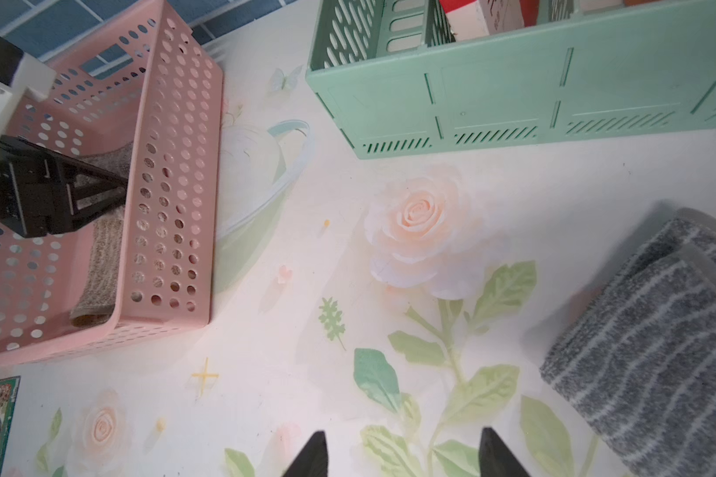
### Is the gripper's left side, from the camera's view, the side facing the yellow cross?
Yes

### If a tool sits on the left side of the yellow cross in the camera's view and pushes it sideways, will the yellow cross move away from the gripper?
No

